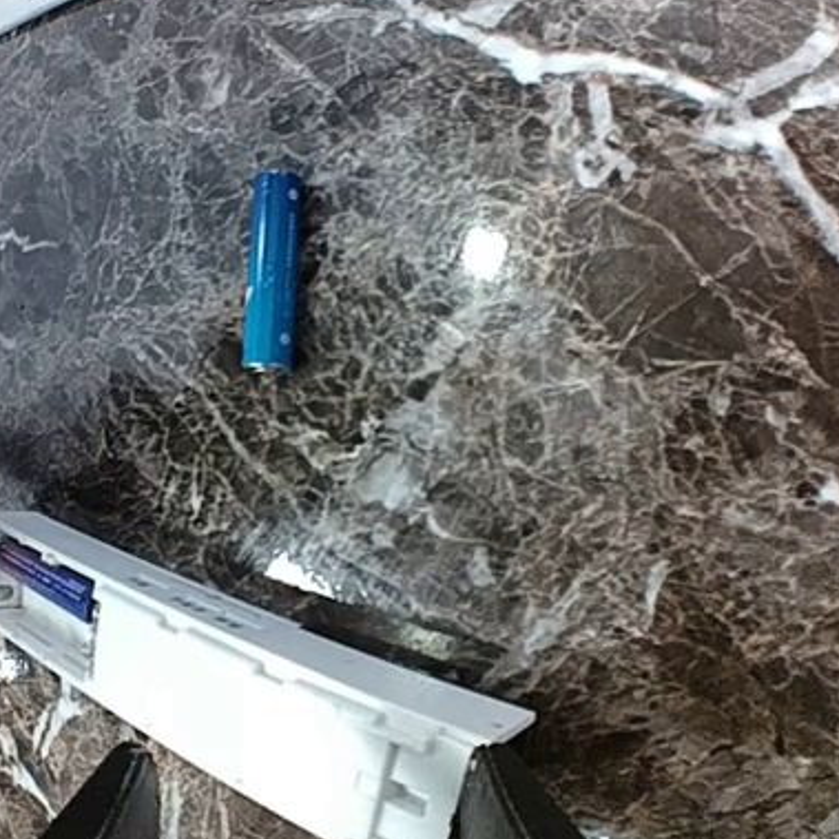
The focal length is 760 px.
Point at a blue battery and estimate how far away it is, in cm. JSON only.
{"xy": [271, 306], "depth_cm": 15.2}
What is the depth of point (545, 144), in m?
0.127
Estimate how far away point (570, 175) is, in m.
0.124
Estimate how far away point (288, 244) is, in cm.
15.4
